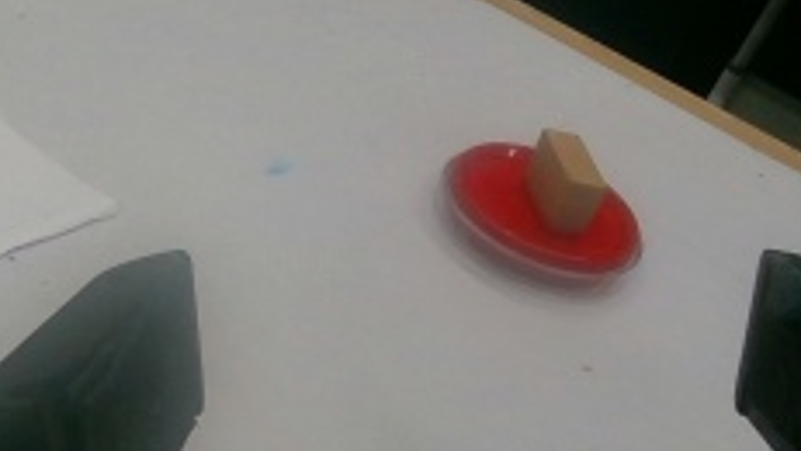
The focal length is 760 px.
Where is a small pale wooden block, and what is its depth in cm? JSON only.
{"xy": [563, 178], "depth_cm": 25.7}
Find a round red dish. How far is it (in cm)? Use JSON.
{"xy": [490, 199], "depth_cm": 27.4}
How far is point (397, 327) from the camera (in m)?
0.231
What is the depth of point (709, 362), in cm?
26.5
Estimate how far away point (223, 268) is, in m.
0.227
